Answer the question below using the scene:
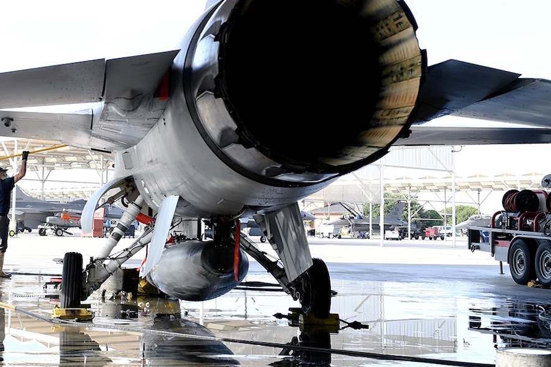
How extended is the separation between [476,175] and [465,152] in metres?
10.2

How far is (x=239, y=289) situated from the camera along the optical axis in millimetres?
11909

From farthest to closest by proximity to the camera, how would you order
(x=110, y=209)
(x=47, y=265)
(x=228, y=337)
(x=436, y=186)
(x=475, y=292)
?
1. (x=436, y=186)
2. (x=110, y=209)
3. (x=47, y=265)
4. (x=475, y=292)
5. (x=228, y=337)

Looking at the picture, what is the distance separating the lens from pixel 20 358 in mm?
5444

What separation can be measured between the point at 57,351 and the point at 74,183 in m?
39.8

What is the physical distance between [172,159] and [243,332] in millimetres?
2323

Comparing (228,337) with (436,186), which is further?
(436,186)

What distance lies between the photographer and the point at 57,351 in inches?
227

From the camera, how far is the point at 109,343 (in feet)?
20.7

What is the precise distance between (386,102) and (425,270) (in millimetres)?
13930

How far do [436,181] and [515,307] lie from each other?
38.3 m

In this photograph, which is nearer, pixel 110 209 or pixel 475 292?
pixel 475 292

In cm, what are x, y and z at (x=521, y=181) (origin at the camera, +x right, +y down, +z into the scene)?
(1223, -23, 4528)

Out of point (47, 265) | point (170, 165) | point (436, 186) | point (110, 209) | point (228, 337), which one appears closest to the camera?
point (170, 165)

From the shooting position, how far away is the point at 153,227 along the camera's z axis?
627cm

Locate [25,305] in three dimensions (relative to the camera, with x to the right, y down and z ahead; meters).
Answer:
(-2.55, 1.26, 8.56)

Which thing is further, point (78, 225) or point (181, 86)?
point (78, 225)

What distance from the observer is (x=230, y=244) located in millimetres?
6251

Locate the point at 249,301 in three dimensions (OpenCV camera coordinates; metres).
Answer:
(-0.33, 1.38, 10.29)

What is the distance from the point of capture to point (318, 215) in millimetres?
69460

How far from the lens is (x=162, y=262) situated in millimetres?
6130

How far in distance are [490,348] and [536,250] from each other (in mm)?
7670

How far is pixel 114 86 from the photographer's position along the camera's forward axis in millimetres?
5058
